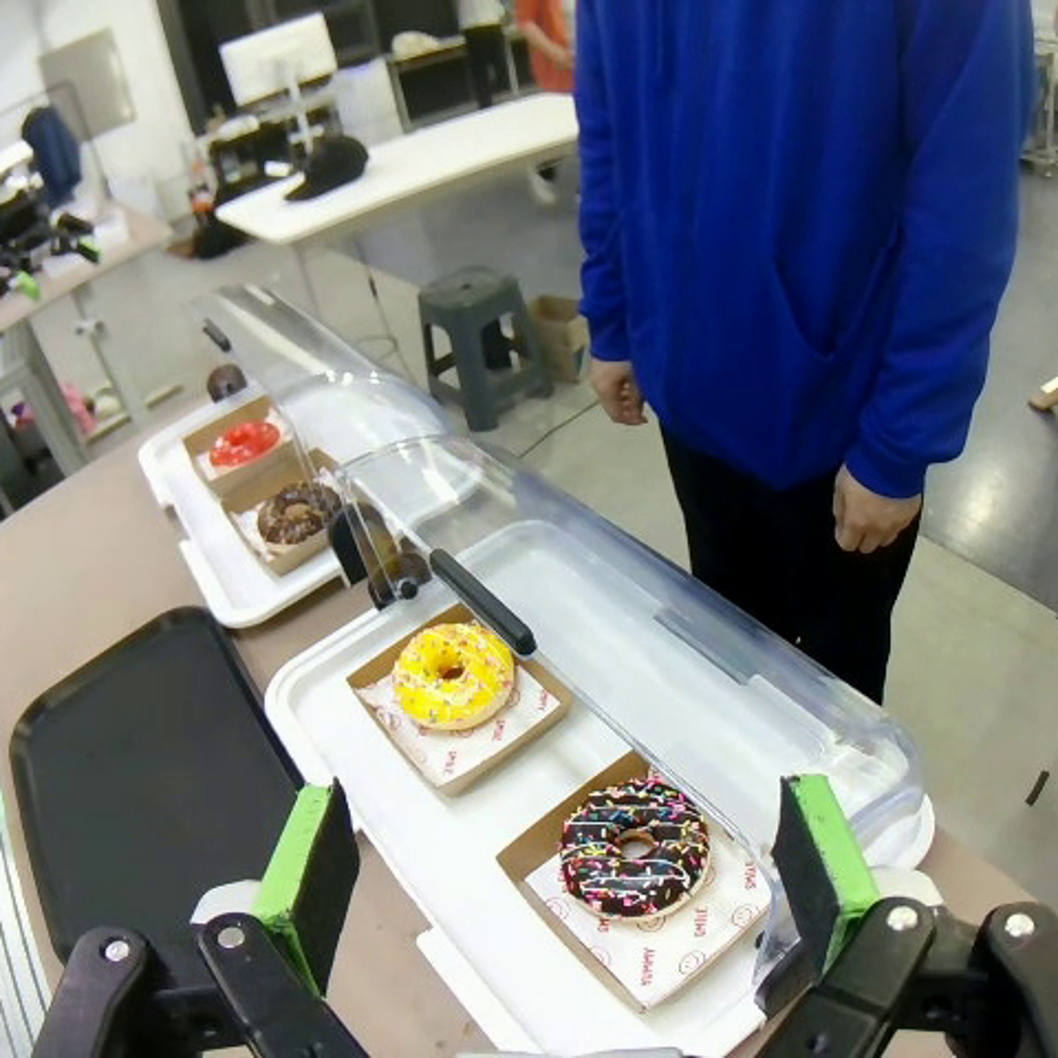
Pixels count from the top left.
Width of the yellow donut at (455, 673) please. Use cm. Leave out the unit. 9.5
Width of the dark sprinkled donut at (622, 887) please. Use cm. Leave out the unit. 9.1
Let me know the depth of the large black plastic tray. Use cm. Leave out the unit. 58.0
